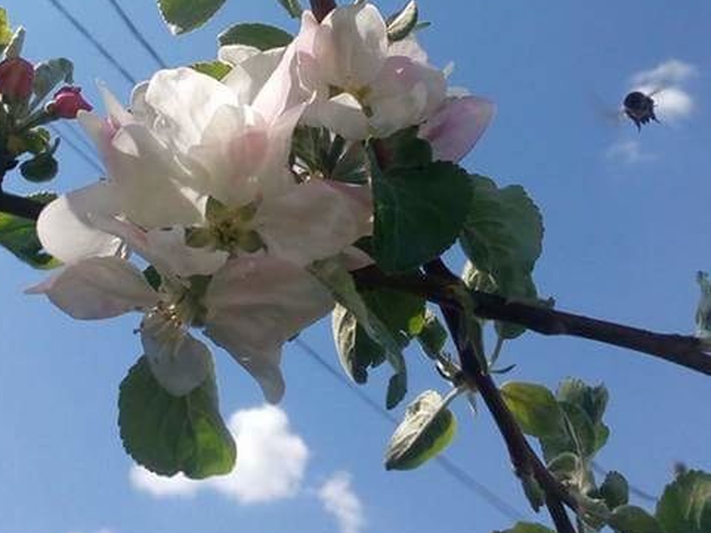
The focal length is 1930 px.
**Question:** From end to end, how long is the cluster of blossoms at (244, 191)?
[A] 8.3 cm [B] 2.3 cm [C] 15.9 cm [D] 4.3 cm
**Answer:** A

**Question:** How far does the dark brown branch at (515, 434) sit from the cluster of blossoms at (244, 191)?
[A] 62.2 cm [B] 28.6 cm [C] 6.0 cm [D] 13.1 cm
**Answer:** D

